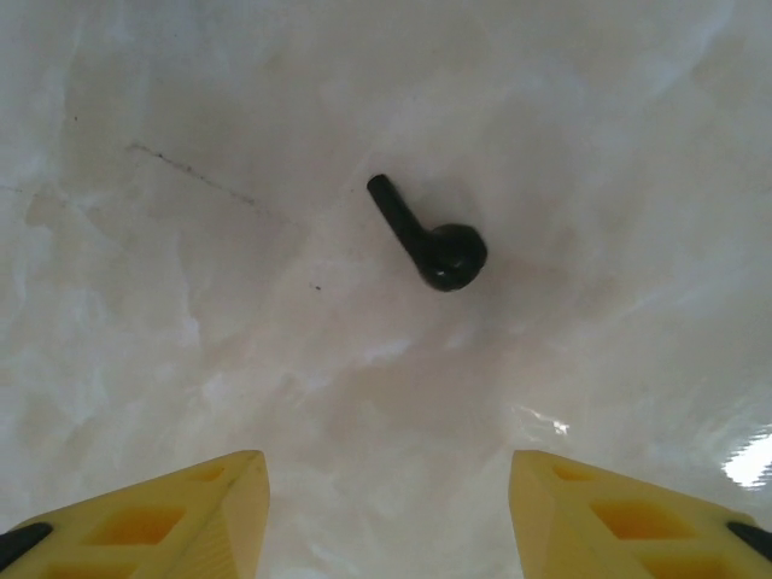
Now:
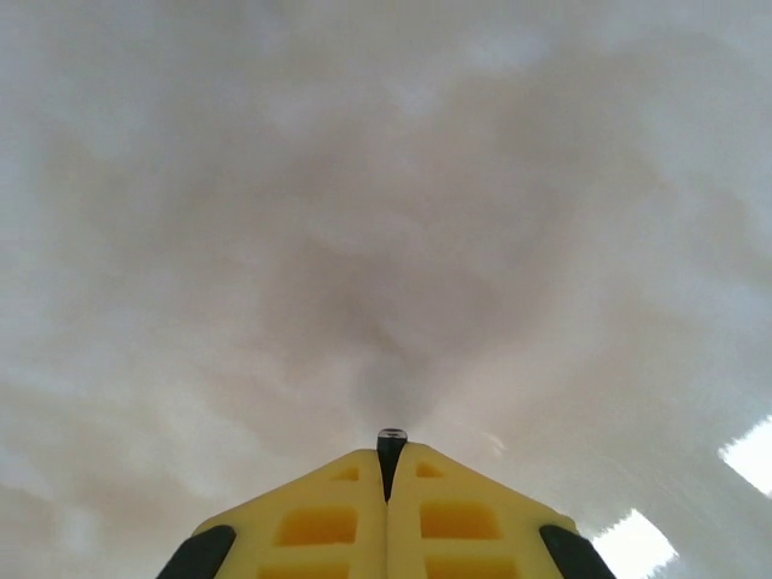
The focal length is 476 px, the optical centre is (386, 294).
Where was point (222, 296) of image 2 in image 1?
hidden
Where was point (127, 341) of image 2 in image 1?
hidden
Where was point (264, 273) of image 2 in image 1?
hidden
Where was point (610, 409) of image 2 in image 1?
out of view
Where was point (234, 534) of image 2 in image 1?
on the gripper
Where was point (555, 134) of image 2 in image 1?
[434, 400]
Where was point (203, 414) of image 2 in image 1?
out of view
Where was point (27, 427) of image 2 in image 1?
out of view
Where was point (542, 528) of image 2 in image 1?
on the gripper
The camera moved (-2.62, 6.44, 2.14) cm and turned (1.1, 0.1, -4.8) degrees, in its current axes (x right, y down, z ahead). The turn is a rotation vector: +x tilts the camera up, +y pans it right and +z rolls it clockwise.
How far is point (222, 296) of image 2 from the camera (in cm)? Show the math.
In image 1: hidden, so can't triangulate
Estimated depth: about 12.2 cm
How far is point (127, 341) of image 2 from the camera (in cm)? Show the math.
In image 1: hidden, so can't triangulate
Estimated depth: about 13.0 cm
